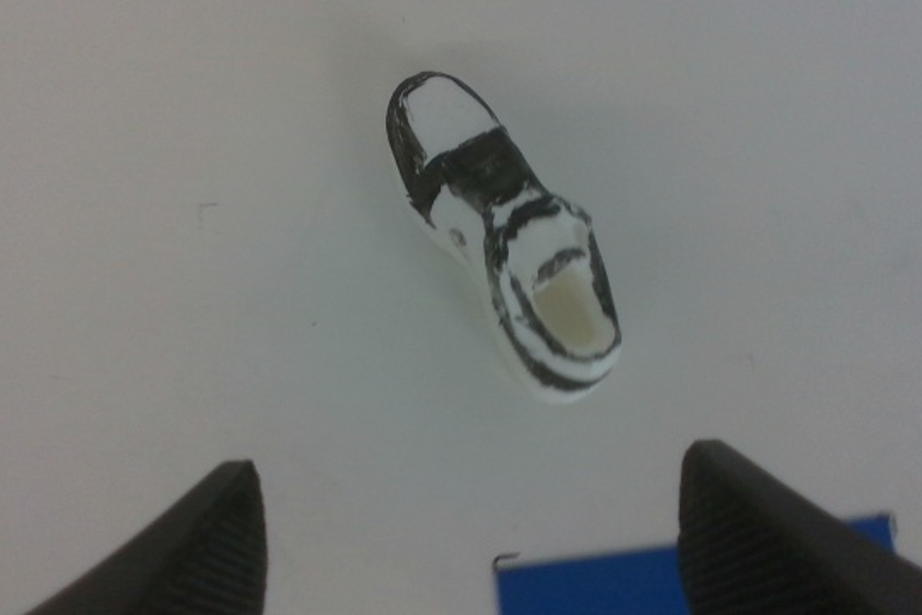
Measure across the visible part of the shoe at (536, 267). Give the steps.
True size ≈ 15.8 cm
Endpoints: (411, 78), (607, 374)
Size in the image = √((607 - 411)² + (374 - 78)²) = 355 px
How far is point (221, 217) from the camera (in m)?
0.36
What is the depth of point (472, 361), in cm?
36.5
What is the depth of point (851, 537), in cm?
8.8
